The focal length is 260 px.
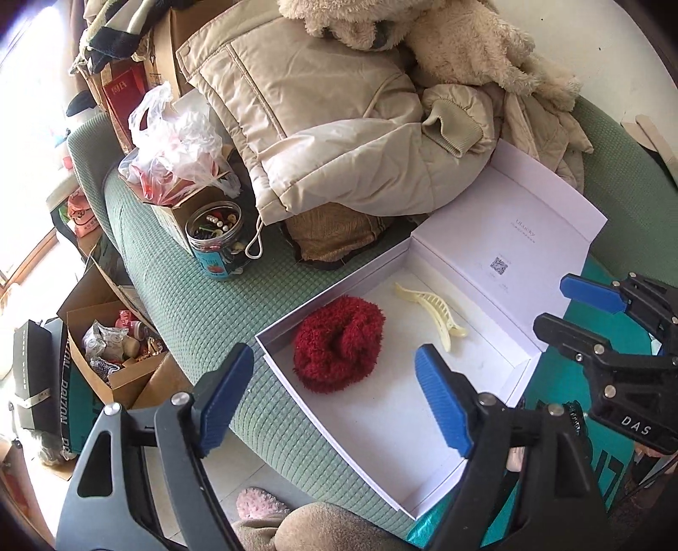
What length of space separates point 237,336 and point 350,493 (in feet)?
0.72

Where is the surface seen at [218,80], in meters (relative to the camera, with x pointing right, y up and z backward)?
(-0.151, 0.249, -0.245)

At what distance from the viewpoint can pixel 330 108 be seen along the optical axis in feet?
0.86

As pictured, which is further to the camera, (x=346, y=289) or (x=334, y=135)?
(x=346, y=289)

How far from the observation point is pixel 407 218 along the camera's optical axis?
42.1cm

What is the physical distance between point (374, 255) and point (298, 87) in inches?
9.74

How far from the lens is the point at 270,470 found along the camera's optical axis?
1.652ft

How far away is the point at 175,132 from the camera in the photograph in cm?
25.9

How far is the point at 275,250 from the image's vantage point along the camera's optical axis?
369 mm

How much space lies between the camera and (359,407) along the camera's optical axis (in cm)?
24.2

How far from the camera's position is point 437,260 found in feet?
0.99

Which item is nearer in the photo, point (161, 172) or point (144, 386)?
point (161, 172)

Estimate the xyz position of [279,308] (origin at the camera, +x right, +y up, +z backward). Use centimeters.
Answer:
(-6.9, -4.4, -31.4)

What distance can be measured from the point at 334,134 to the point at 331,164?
0.04m

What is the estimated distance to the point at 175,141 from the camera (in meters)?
0.26

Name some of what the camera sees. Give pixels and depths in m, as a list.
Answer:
- red fuzzy scrunchie [339, 343]: 0.241 m
- open lid [521, 229]: 0.295 m
- green sofa cushion [191, 297]: 0.318 m
- white box [339, 428]: 0.228 m
- beige jacket [339, 140]: 0.233 m

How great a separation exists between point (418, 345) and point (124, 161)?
0.49 metres

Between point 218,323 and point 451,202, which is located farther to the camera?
point 451,202
